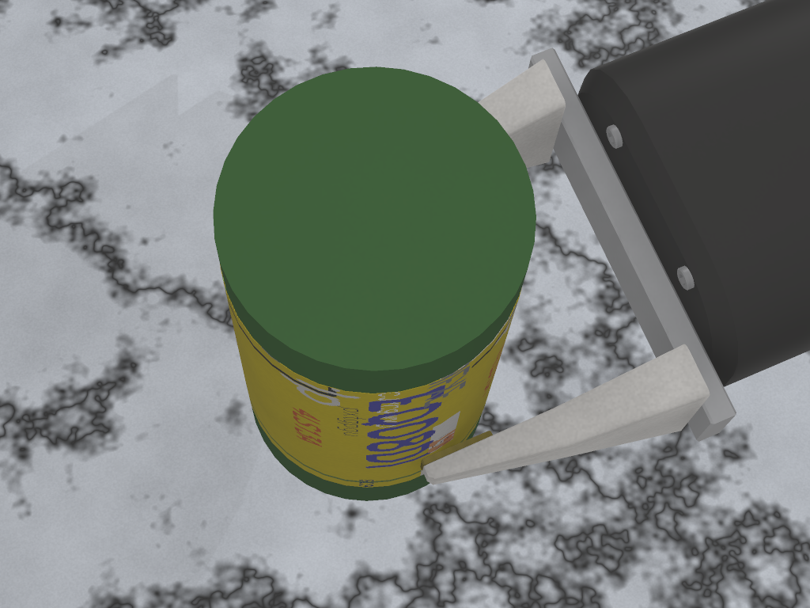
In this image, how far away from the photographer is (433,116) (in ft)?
0.970

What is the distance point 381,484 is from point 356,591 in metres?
0.176

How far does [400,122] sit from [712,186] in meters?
0.086

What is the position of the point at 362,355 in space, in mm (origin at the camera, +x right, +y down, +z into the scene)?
(-7, 9, 283)

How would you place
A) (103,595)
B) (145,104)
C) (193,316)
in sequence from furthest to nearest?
(145,104), (193,316), (103,595)

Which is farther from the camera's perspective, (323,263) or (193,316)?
(193,316)

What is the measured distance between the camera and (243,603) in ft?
1.770

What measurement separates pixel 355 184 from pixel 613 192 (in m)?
0.096

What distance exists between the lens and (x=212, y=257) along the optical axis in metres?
0.611

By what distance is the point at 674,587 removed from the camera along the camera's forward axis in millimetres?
542

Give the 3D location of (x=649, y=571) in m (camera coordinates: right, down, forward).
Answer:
(0.077, 0.085, 0.545)

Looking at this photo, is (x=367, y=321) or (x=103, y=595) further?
(x=103, y=595)

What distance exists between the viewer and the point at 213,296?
602mm

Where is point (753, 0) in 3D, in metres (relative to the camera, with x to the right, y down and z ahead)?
(0.137, -0.119, 0.677)

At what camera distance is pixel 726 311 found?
35.0 centimetres

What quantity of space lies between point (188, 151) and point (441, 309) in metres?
0.366

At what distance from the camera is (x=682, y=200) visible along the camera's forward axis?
0.352m

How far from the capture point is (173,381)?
1.913 feet

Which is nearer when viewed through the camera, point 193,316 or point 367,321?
point 367,321

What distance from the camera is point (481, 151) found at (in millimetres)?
294

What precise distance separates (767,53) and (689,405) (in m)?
0.076

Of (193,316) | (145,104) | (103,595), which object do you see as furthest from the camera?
(145,104)
